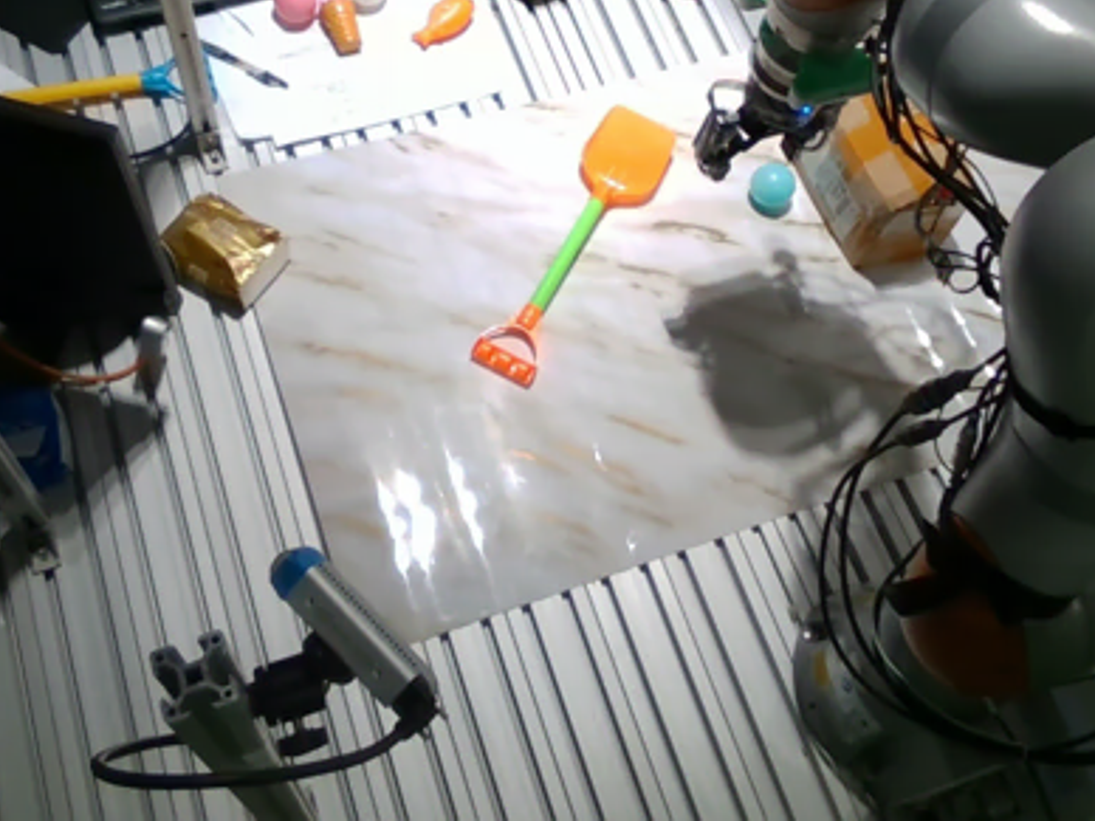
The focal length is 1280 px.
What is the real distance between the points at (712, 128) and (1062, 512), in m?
0.53
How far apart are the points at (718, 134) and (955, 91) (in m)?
0.40
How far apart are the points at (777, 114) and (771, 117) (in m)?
0.008
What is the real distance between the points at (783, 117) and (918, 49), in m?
0.33
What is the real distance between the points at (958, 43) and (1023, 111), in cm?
6.2
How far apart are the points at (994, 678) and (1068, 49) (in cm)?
45.9
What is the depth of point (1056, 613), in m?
0.91
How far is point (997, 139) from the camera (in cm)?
85.4
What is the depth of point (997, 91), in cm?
83.1
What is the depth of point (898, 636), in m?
0.99
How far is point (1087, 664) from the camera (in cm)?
95.7
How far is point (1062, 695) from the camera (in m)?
0.97
